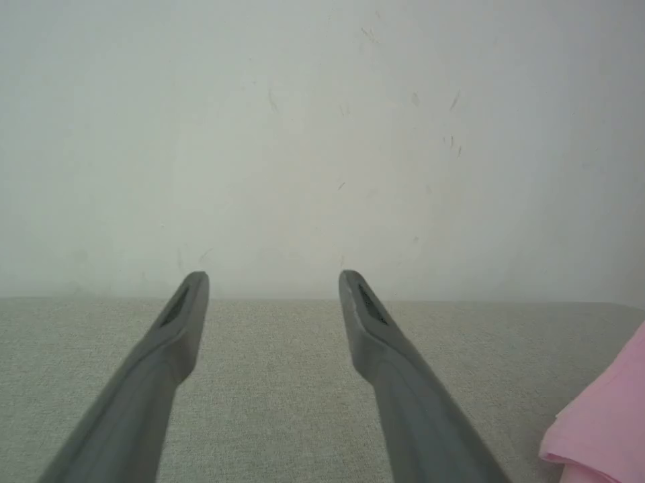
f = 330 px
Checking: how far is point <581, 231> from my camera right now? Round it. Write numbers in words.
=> Sixty-nine centimetres
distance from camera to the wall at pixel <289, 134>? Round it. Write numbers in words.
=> Forty-six centimetres
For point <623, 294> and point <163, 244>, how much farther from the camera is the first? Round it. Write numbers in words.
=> Thirty-four centimetres
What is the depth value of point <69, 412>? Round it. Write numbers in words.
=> Twenty-one centimetres
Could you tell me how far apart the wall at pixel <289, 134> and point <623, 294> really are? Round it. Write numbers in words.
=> Eighty-seven centimetres
